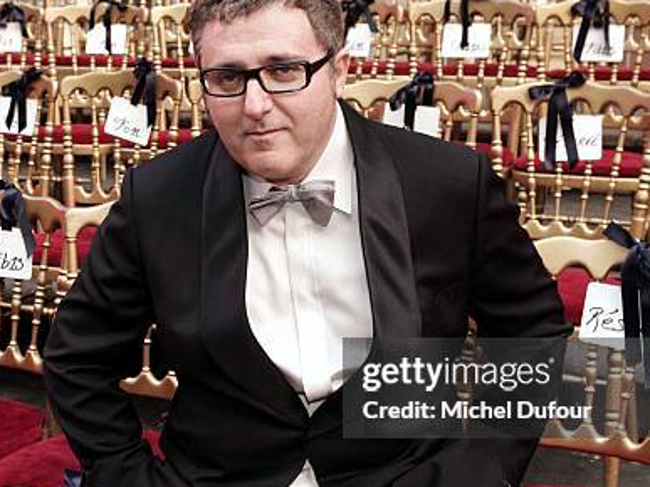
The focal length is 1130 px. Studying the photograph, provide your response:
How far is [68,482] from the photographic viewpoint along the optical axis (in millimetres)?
1194

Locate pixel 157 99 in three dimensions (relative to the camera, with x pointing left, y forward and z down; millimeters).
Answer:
(475, 3193, -407)

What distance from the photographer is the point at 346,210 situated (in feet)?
4.89

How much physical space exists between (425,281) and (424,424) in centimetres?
18

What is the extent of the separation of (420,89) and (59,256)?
1009 millimetres

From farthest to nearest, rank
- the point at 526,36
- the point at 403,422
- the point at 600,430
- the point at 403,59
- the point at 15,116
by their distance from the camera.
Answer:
1. the point at 403,59
2. the point at 526,36
3. the point at 15,116
4. the point at 600,430
5. the point at 403,422

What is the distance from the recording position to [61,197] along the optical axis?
3.87 metres

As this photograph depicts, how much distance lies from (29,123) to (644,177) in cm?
176

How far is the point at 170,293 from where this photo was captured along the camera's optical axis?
149cm

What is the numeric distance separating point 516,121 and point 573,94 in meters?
0.46

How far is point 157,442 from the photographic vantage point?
1.94 m

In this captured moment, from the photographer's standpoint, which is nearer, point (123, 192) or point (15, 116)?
point (123, 192)

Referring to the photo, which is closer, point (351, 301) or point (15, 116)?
point (351, 301)

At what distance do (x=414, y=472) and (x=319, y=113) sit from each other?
483 mm

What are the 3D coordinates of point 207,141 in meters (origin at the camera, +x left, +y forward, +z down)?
(0.16, 1.57, -0.14)

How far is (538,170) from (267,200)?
1.83m

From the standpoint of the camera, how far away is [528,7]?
389 cm

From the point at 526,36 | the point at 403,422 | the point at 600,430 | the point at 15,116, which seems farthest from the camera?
the point at 526,36

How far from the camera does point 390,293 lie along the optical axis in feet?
4.77

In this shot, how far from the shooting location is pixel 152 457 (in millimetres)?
1571

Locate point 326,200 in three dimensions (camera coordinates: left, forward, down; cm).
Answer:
(0, 146, -5)

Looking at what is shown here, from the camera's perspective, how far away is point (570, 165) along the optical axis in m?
2.82

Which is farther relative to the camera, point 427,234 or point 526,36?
point 526,36
